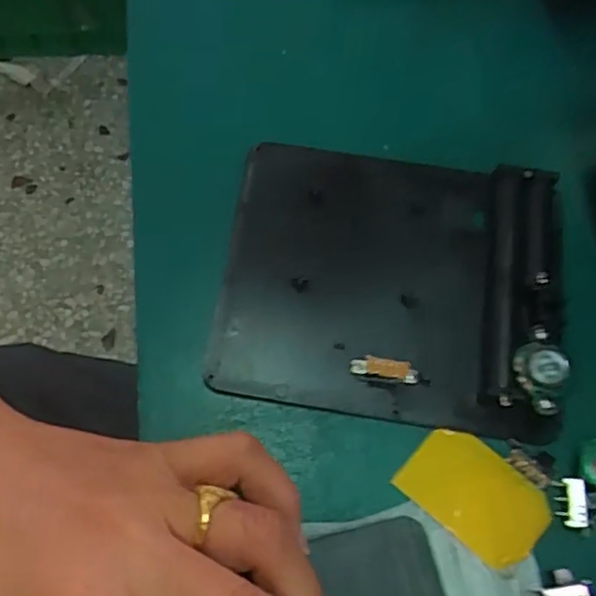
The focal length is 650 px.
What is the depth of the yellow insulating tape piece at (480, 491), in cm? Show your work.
Edges: (418, 447), (534, 547)
True size ~ 5.4 cm
Size in pixels = sqrt((534 - 418)**2 + (547 - 447)**2) = 153 px
Distance from the camera = focal length * true size / size in pixels = 650 * 5.4 / 153 = 22.9 cm
